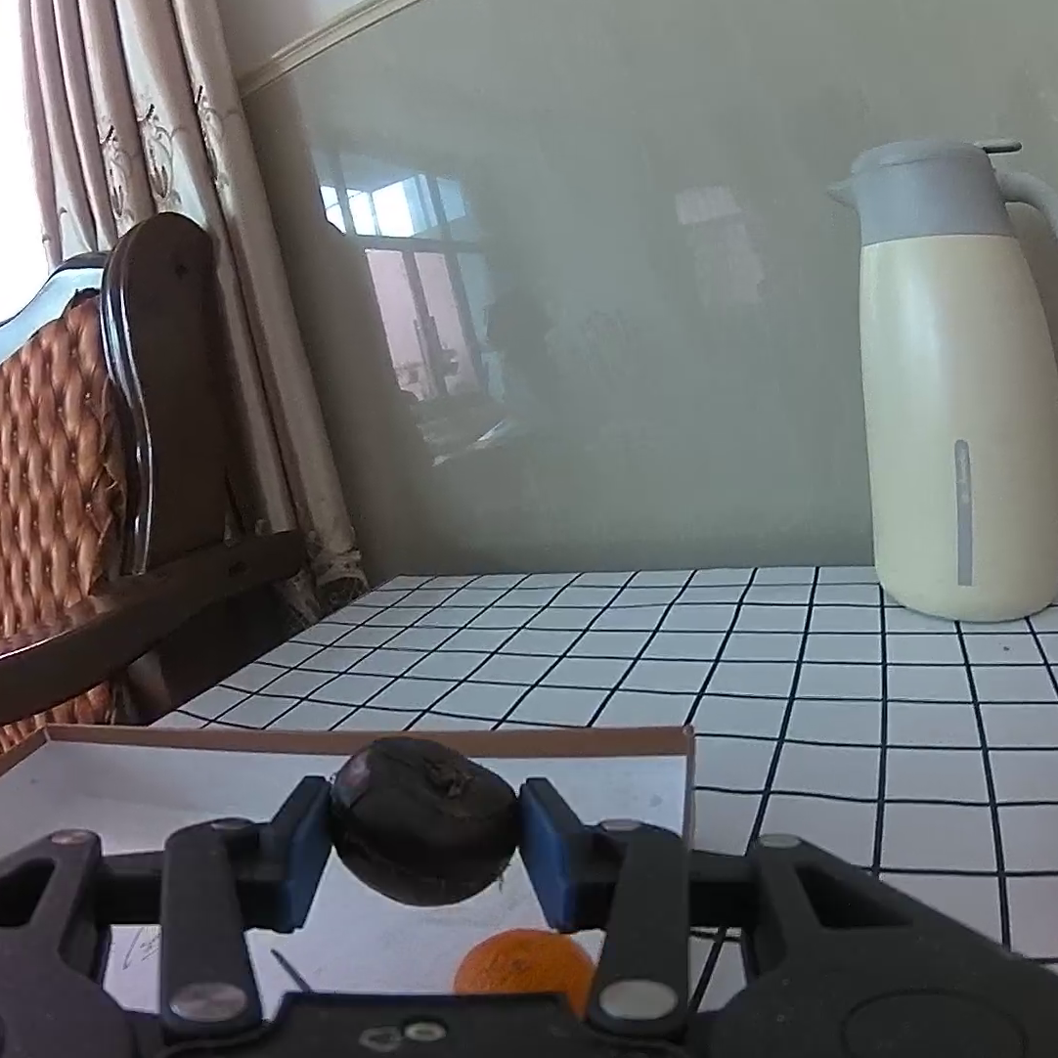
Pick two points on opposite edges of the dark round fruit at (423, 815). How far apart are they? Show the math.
Real size ~ 2.9 cm
Edge pixels: (384, 895), (455, 752)
Size in pixels = sqrt((455 - 384)**2 + (895 - 752)**2) = 160 px
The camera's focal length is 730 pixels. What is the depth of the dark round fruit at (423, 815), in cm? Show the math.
Depth = focal length * real size / size in pixels = 730 * 2.9 / 160 = 13.2 cm
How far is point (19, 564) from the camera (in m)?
0.710
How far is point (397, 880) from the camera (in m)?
0.122
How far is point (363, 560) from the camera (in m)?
0.748
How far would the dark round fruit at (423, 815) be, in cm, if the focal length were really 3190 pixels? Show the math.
Depth = focal length * real size / size in pixels = 3190 * 2.9 / 160 = 57.8 cm
